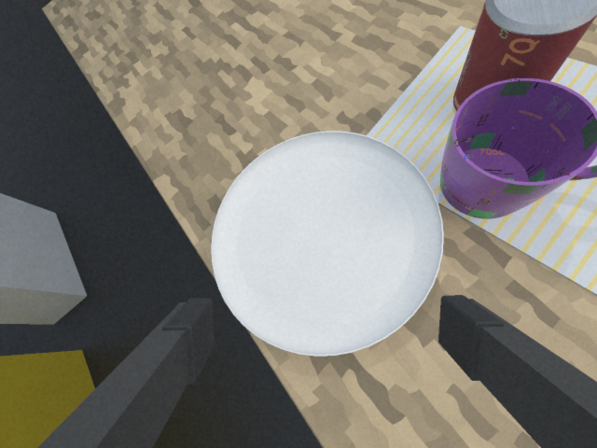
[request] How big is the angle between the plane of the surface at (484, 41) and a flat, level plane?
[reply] 90°
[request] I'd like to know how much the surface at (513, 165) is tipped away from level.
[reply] 1°
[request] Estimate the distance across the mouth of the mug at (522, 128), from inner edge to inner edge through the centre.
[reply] 9 centimetres
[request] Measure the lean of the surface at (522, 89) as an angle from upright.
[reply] 1°
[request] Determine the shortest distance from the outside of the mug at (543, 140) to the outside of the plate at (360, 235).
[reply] 1 centimetre
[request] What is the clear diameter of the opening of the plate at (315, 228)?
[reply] 23 centimetres
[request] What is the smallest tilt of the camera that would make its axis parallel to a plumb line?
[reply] 25°
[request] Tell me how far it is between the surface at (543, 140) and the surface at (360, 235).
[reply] 17 centimetres
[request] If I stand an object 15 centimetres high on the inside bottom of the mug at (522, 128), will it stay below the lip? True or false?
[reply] false
